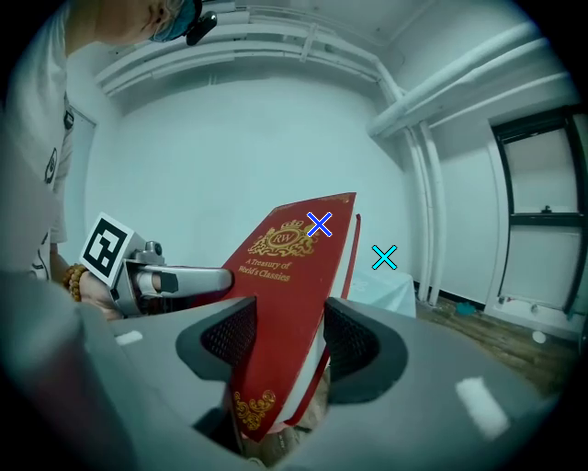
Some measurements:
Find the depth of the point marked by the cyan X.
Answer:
~143.1 centimetres.
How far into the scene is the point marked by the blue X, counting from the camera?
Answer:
~14.2 centimetres.
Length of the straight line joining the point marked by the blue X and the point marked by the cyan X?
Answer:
~168.8 centimetres.
